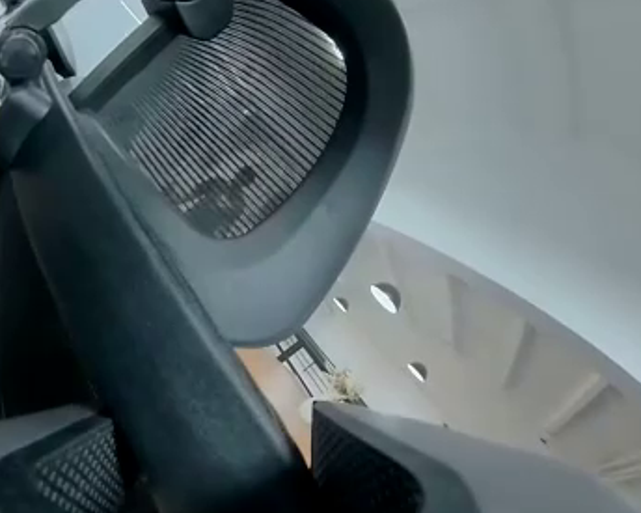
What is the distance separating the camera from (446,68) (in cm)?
249.9

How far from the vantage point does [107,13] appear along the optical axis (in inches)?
68.70

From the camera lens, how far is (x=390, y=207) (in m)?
2.669

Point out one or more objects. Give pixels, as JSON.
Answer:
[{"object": "bar", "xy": [166, 370]}]

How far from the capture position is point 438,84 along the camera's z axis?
2.678m

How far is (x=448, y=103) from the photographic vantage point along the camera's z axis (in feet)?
9.061

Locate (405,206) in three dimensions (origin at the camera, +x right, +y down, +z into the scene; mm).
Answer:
(763, -442, 2591)

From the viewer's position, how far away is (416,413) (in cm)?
672.6

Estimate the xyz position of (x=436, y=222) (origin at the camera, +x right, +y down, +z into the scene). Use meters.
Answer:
(0.934, -0.263, 2.310)

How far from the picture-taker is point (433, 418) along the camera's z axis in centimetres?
692.7

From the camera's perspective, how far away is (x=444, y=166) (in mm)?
2711
